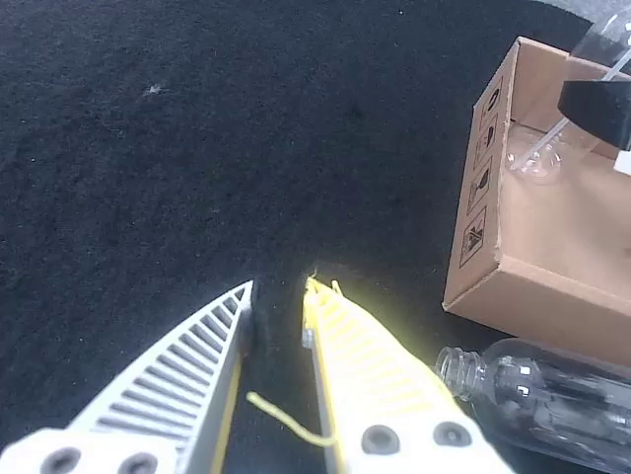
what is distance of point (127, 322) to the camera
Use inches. Close to 7.6 in.
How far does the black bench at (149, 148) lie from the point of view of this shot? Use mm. That's 243 mm.
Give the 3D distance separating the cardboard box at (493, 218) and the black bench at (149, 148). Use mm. Straight line: 177 mm.
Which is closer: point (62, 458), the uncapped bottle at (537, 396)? It's point (62, 458).
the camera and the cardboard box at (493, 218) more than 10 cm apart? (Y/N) Y
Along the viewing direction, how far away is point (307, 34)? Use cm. About 31.3 cm from the camera.
